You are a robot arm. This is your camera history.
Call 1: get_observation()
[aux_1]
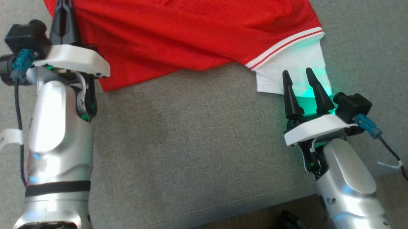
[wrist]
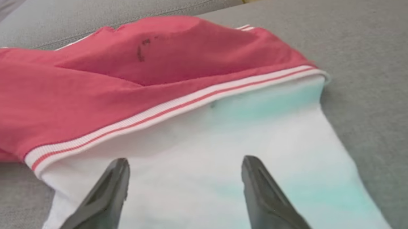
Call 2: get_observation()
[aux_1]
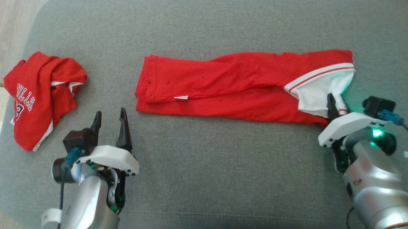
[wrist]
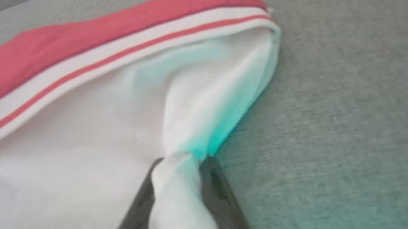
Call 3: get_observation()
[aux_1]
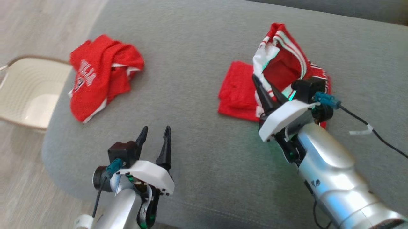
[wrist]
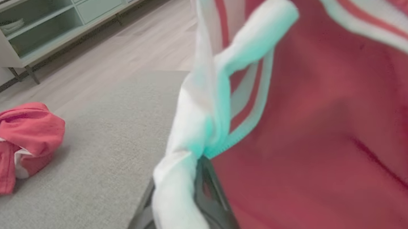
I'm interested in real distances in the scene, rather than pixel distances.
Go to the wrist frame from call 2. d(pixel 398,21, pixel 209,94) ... 91 millimetres
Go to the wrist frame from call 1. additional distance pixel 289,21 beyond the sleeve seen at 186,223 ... 137 millimetres
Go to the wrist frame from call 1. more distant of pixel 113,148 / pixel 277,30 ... pixel 277,30
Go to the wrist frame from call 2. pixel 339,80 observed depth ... 114 millimetres
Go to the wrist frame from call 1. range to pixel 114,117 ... 151 millimetres
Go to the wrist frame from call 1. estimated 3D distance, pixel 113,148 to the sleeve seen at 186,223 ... 55 millimetres
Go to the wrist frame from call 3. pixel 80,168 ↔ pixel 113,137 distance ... 51 millimetres
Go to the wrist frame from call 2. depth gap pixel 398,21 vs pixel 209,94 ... 24 millimetres
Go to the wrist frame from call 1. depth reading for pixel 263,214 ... 79 millimetres
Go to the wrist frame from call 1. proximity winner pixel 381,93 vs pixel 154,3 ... pixel 381,93
